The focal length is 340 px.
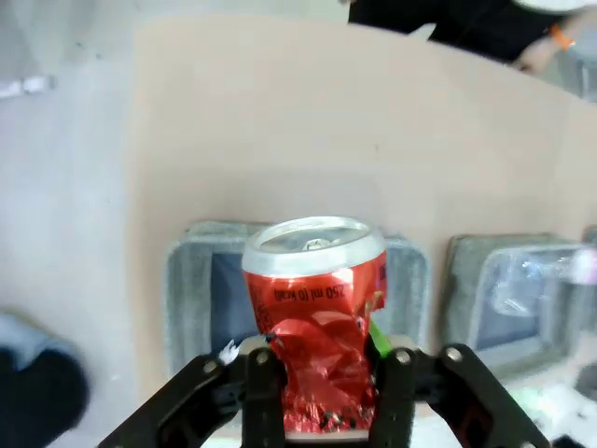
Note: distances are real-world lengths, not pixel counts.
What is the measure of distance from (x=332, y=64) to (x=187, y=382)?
410 mm

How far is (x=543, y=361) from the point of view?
459 mm

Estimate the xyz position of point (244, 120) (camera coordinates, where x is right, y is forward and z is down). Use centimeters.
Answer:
(-7.0, 39.4, -13.0)

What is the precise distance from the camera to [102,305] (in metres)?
1.118

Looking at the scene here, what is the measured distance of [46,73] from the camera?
1.028 m

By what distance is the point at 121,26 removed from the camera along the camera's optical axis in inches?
42.05

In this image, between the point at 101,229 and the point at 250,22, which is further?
the point at 101,229

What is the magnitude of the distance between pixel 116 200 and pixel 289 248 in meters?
1.204

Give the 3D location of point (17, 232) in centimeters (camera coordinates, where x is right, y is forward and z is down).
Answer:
(-117.3, 103.7, 2.0)

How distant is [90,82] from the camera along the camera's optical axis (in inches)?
41.73

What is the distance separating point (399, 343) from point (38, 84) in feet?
5.250

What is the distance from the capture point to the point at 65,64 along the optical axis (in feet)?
3.415

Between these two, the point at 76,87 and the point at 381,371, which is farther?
the point at 76,87

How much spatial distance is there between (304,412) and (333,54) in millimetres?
413

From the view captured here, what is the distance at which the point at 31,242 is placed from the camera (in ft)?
3.473

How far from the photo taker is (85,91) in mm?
1052

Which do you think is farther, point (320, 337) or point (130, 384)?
point (130, 384)
